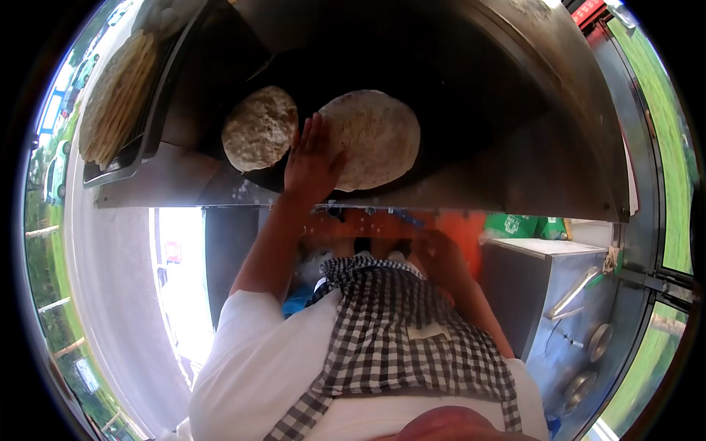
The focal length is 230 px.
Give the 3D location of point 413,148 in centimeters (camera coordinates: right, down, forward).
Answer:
(10.2, -16.9, 41.7)

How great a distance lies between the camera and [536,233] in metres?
1.283

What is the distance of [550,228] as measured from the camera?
1.141 m

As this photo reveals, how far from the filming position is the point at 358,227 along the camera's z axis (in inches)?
48.03

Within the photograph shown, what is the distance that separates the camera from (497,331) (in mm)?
343

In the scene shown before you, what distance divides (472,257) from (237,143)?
1.551m

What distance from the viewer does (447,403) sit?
14.4cm

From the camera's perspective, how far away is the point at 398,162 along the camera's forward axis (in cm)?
42.0

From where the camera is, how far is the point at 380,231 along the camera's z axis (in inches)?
47.18

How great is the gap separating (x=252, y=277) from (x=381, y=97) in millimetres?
422

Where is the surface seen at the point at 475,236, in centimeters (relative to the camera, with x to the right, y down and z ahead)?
(77.3, 2.3, 141.6)

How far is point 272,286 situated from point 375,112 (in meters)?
0.379

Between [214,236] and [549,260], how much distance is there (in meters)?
1.157

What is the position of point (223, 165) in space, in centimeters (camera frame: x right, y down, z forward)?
(-35.4, -17.5, 48.2)

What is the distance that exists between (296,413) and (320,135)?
1.348 feet

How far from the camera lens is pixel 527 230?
134.2cm

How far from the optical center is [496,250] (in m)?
1.068
